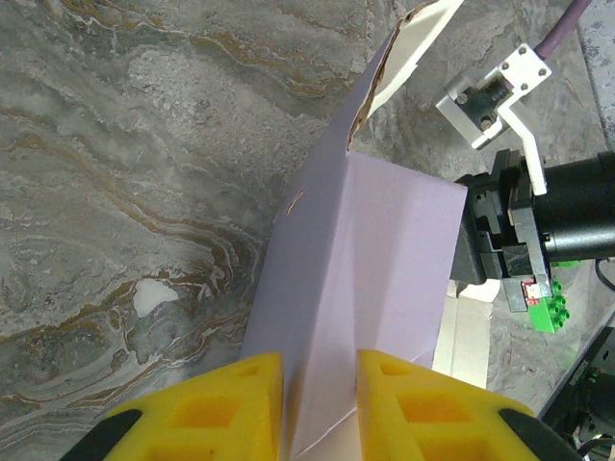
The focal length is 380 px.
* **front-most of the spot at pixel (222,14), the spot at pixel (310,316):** The spot at pixel (310,316).
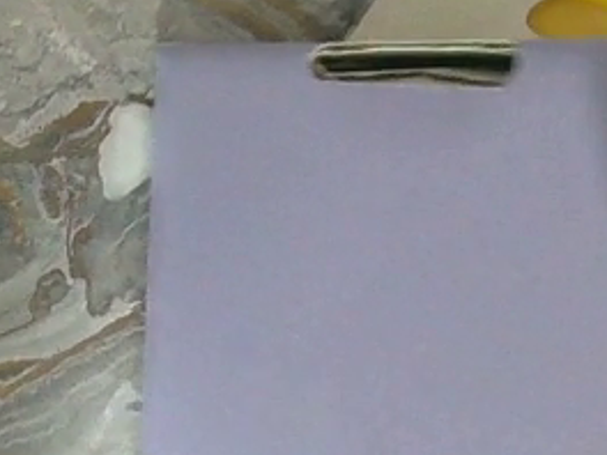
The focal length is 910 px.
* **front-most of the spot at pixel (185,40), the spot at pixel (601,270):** The spot at pixel (601,270).
